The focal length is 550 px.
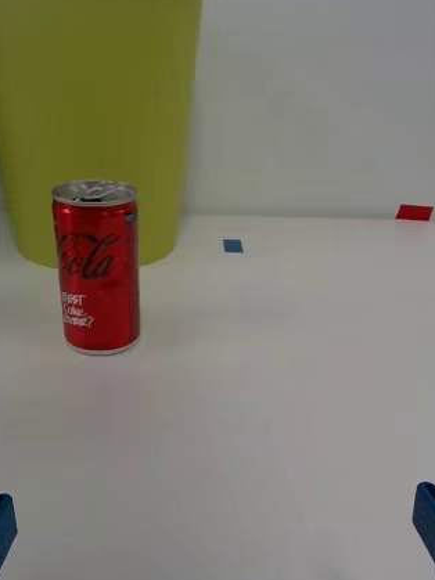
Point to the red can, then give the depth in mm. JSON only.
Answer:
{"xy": [97, 267], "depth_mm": 331}

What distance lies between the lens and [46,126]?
43.0 centimetres

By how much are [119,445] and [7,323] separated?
165 millimetres

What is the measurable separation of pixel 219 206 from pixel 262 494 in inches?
17.85

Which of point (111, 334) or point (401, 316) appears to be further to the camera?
point (401, 316)

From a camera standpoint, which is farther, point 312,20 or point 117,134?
point 312,20

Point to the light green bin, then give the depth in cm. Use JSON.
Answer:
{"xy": [78, 104], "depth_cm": 42.1}

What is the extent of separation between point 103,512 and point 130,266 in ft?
0.517

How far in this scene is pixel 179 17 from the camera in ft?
1.403

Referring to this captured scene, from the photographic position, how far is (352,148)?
648 mm

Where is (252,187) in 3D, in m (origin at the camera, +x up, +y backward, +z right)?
(0.120, -0.658, 0.042)

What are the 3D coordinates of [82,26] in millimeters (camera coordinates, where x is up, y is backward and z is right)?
(181, -395, -94)

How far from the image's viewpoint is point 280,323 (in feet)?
1.389

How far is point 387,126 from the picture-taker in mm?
640

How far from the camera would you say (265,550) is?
0.228 metres

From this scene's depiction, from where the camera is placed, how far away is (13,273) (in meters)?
0.480

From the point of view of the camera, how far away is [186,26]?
1.442 ft

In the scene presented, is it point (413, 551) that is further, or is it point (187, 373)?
point (187, 373)

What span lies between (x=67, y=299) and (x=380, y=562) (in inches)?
9.24
